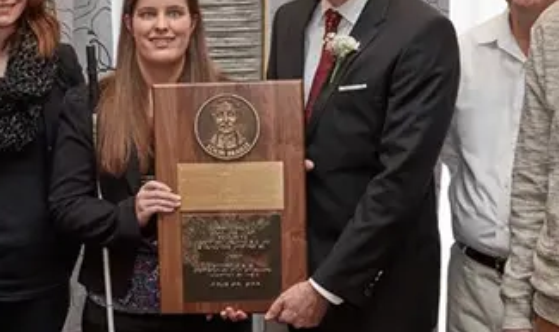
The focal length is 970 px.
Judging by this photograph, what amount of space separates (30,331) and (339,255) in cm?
79

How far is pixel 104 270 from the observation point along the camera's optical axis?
2.15m

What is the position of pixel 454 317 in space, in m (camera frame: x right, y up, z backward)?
(0.43, -0.37, -2.40)

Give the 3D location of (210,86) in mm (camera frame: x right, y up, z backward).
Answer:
(-145, 167, -2044)

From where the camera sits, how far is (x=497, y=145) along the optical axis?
89.3 inches

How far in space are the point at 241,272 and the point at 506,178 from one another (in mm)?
659

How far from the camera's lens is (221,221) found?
2.09 m

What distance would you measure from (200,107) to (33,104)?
44cm

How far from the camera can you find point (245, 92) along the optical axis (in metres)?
2.04

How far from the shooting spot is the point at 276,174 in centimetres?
207

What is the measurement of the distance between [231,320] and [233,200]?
0.30 metres

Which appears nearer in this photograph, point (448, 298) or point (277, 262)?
point (277, 262)

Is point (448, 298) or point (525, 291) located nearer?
point (525, 291)

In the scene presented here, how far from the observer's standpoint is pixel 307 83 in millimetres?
2242

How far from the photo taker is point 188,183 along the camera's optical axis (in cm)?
208

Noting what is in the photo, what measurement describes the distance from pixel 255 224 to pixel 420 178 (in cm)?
37

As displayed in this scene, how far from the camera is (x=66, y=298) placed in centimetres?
238

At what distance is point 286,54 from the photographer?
2286 mm

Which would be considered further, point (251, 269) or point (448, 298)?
point (448, 298)

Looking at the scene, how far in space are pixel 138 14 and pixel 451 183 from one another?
2.88 ft

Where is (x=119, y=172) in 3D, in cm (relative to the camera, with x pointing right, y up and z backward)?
(-35, -2, -215)
